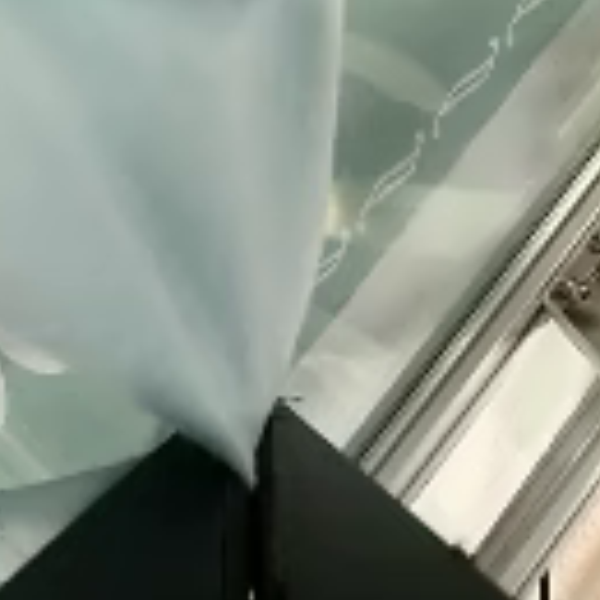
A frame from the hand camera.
Point column 320, row 302 appears at a camera distance of 314 mm.
Seen from the camera, point column 90, row 422 lies at a depth of 268 mm.
From the viewpoint of this photo, point column 440, row 16 is 296 mm away.
The distance from the camera to point column 519, row 459 is 433 mm.
Seen from the camera, point column 528, row 510 lies at a depth of 456 mm.
As the crow flies, point column 519, row 459 to point column 491, row 523 is 30 mm.
Point column 491, row 523 has a depth from the camera of 442 mm.
